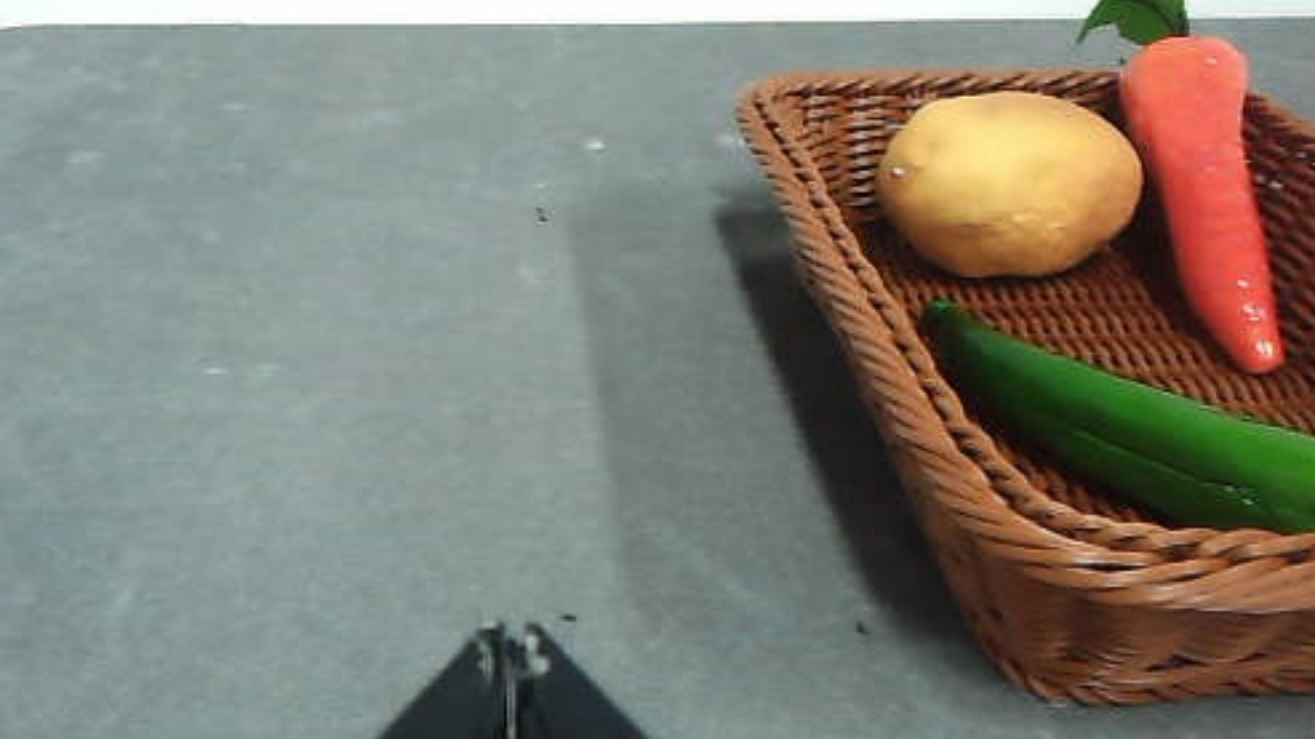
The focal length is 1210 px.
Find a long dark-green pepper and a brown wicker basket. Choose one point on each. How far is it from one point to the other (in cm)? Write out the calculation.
Long dark-green pepper: pixel (1145, 428), depth ≈ 31.0 cm
Brown wicker basket: pixel (972, 484), depth ≈ 25.3 cm
Gap in the image plane ≈ 6.6 cm
Depth gap = 31.0 - 25.3 = 5.7 cm
Distance = √(gap in the image plane² + depth gap²) = √(6.6² + 5.7²) = 8.7 cm
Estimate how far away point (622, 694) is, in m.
0.28
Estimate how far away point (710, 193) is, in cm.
51.8
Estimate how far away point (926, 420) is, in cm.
27.3
